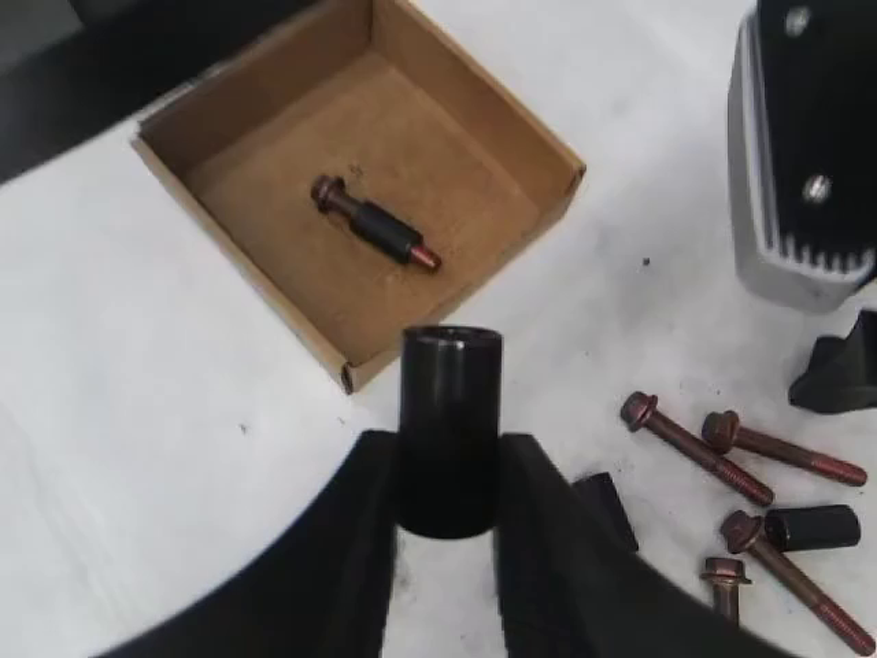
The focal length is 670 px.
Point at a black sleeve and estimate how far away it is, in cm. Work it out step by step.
Pixel: (451, 413)
Endpoints: (397, 431), (497, 434)
Size in pixels = sqrt((497 - 397)^2 + (434 - 431)^2) = 100 px
True size ≈ 1.7 cm
Depth = focal length * true size / size in pixels = 670 * 1.7 / 100 = 11.4 cm
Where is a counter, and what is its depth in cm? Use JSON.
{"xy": [166, 454], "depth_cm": 30.1}
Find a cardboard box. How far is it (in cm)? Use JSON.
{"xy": [480, 103], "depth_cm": 35.0}
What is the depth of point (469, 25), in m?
0.403
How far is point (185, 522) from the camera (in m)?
0.291
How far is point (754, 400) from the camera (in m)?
0.327
